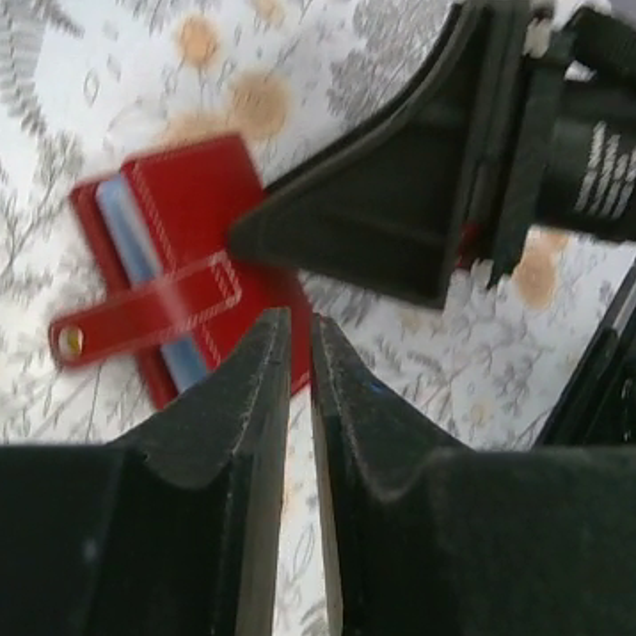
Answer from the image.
fingers to the credit card how far
1) 12.5cm 2) 7.4cm
Answer: 1) 12.5cm
